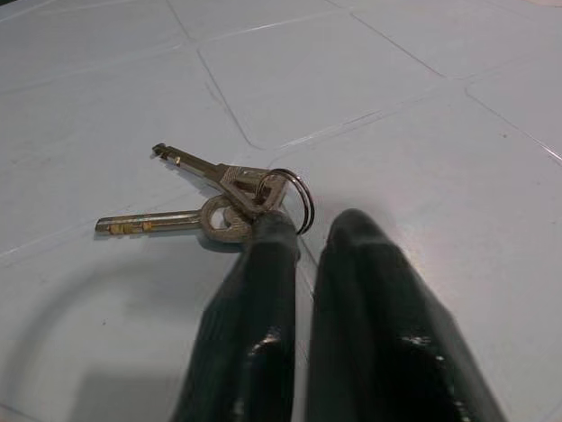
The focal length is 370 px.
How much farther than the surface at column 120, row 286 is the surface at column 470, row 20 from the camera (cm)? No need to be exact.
Around 14 centimetres deeper.
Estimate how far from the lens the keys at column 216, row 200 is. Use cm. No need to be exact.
12 centimetres from the camera.
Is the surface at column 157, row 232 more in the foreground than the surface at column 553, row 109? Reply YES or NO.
YES
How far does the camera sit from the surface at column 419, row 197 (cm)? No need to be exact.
The camera is 12 centimetres from the surface at column 419, row 197.
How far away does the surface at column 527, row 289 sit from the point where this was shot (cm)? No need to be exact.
Around 10 centimetres.
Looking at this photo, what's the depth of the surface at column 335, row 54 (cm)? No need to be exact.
The surface at column 335, row 54 sits about 21 centimetres away.
